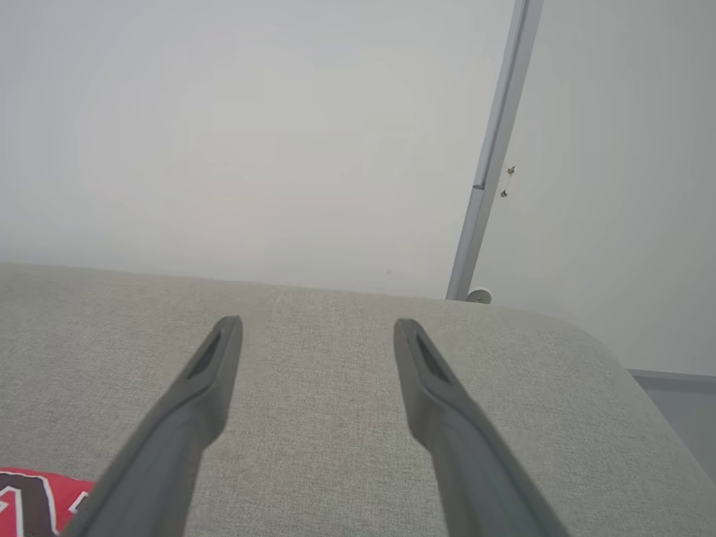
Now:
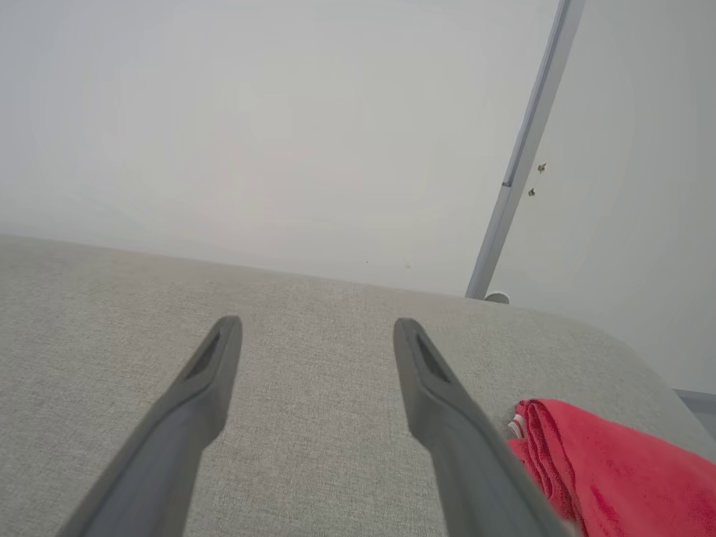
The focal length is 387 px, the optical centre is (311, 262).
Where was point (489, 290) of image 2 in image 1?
[471, 288]
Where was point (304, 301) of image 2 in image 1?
[287, 313]
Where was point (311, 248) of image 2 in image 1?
[298, 258]
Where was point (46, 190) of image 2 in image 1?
[47, 218]
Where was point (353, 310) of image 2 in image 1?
[332, 319]
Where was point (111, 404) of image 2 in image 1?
[116, 418]
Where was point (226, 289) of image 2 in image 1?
[216, 306]
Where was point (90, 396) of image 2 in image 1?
[97, 412]
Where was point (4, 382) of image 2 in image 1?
[22, 404]
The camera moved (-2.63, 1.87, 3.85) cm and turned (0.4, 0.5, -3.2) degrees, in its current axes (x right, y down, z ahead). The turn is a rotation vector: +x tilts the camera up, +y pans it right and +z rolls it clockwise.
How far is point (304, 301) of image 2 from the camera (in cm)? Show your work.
In image 1: (287, 313)
Lens distortion: small
Without the rotation = (287, 313) rotated by (-0.4, -0.5, 3.2) degrees = (281, 314)
Disparity in x = 281 − 304 = -23 px
Pixels from centre = 281 − 311 = -30 px
Depth = (focal length × move right − pixels from centre × move ahead) ÷ disparity = (387 × (-2.63) − (-30) × 3.85) ÷ (-23) = (-1017.81 − (-115.5)) ÷ (-23) = -902.31 ÷ (-23) = 39.2 cm
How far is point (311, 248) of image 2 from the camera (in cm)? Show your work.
In image 1: (298, 258)
Lens distortion: small
Without the rotation = (298, 258) rotated by (-0.4, -0.5, 3.2) degrees = (295, 260)
Disparity in x = 295 − 311 = -16 px
Pixels from centre = 295 − 311 = -16 px
Depth = (focal length × move right − pixels from centre × move ahead) ÷ disparity = (387 × (-2.63) − (-16) × 3.85) ÷ (-16) = (-1017.81 − (-61.6)) ÷ (-16) = -956.21 ÷ (-16) = 59.8 cm
